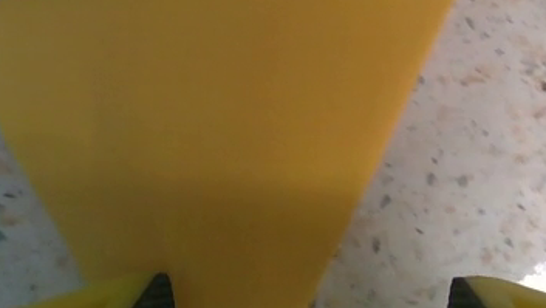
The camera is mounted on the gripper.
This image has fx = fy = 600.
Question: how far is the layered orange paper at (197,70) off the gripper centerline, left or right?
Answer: The side offset from the fingertips to the layered orange paper works out to 0.020 meters left.

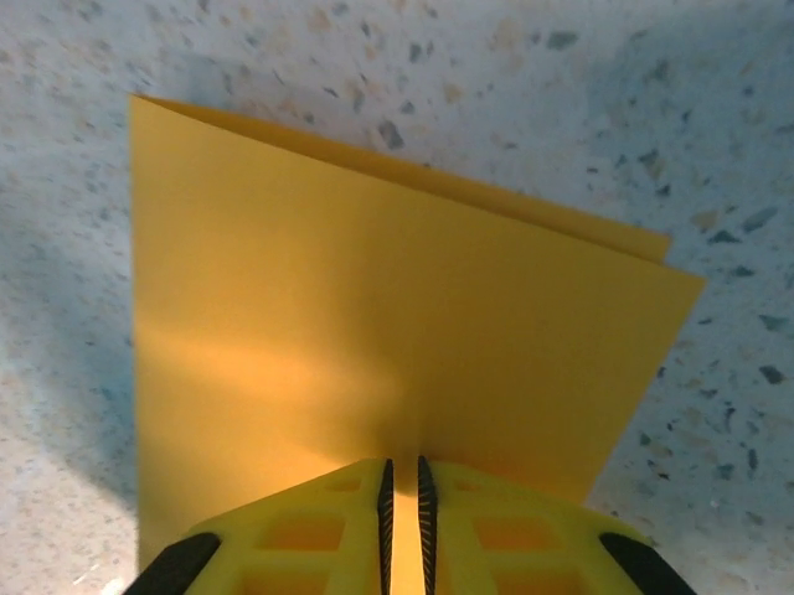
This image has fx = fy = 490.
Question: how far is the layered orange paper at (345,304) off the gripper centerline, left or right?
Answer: The side offset from the fingertips to the layered orange paper works out to 0.011 meters left.

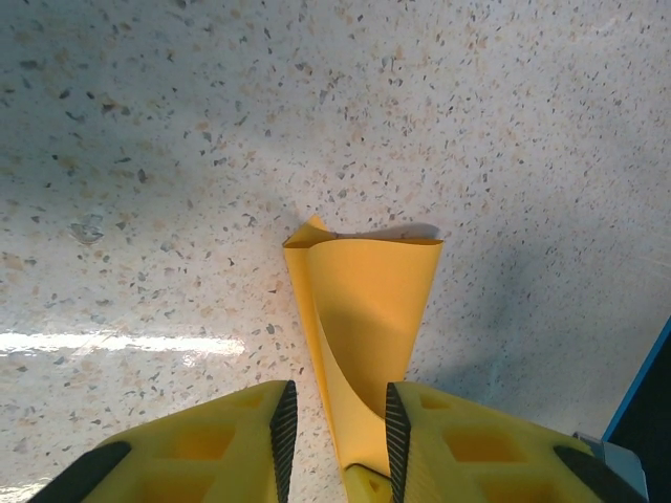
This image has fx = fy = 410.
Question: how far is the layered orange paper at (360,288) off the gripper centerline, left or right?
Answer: The side offset from the fingertips to the layered orange paper works out to 0.008 meters right.

